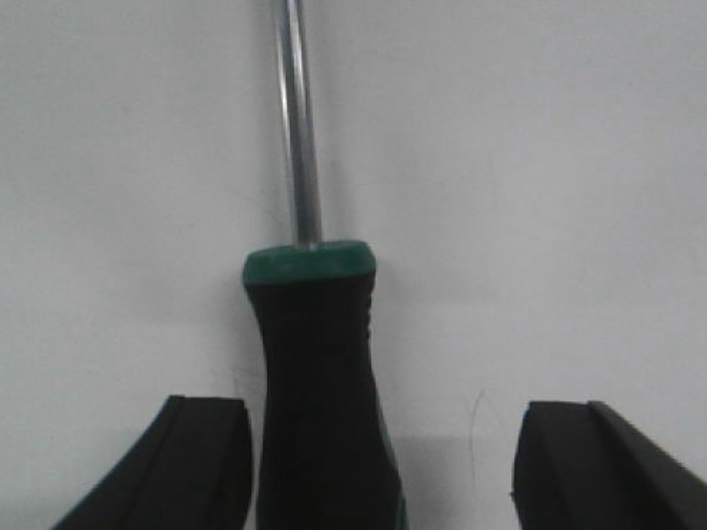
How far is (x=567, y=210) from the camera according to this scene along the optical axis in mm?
147

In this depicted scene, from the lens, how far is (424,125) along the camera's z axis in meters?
0.146

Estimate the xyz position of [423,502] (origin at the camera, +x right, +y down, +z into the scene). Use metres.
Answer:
(0.015, 0.050, 0.148)

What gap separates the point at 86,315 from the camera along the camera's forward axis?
14.5cm

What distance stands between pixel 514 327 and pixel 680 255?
39 millimetres

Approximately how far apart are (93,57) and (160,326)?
0.179ft

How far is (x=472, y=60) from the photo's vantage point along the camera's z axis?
0.476ft

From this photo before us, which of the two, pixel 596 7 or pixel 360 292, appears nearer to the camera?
pixel 360 292

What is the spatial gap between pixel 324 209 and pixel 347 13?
0.040 metres

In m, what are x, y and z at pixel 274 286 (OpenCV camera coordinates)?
(-0.013, 0.004, 0.122)

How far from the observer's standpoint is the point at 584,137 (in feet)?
0.479

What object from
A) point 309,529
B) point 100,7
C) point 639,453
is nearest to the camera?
point 639,453

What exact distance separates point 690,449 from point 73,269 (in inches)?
5.28

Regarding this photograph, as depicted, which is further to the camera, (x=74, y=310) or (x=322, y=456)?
(x=74, y=310)

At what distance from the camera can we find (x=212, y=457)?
94 mm

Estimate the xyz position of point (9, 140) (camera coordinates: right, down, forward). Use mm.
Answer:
(-67, -24, 144)

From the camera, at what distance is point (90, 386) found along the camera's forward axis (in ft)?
0.478

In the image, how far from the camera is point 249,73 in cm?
14.4

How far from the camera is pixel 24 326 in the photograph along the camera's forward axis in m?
0.146

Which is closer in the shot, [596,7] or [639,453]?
[639,453]

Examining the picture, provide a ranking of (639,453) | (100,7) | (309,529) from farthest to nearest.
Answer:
1. (100,7)
2. (309,529)
3. (639,453)

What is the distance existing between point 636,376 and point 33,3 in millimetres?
144
